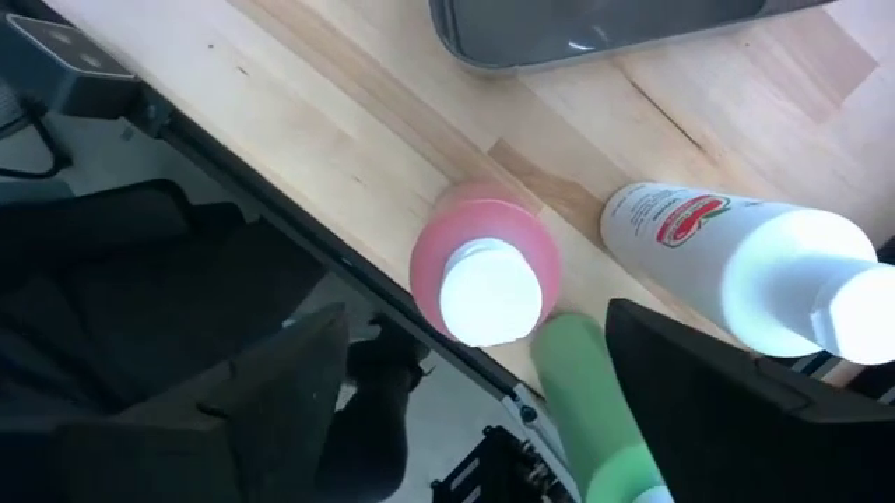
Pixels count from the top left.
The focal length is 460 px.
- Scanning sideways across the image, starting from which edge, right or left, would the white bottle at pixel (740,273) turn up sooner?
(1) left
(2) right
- 2
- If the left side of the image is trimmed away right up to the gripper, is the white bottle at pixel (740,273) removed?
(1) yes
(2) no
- 2
